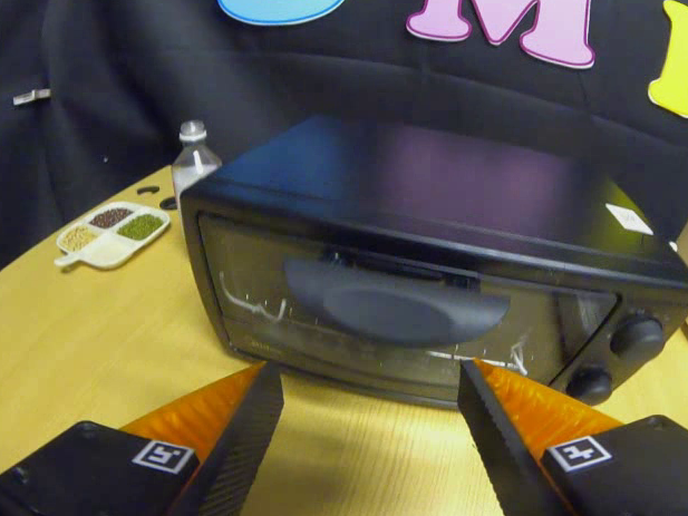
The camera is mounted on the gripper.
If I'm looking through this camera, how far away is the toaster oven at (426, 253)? Maybe 17.1 cm.
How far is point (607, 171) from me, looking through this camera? 57.9 cm, roughly.
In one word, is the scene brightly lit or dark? Bright
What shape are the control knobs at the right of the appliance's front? Round
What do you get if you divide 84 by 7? Dividing 84 by 7 gives 12.
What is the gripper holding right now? Nothing, it's empty
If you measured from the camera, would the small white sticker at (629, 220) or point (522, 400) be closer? Going with point (522, 400).
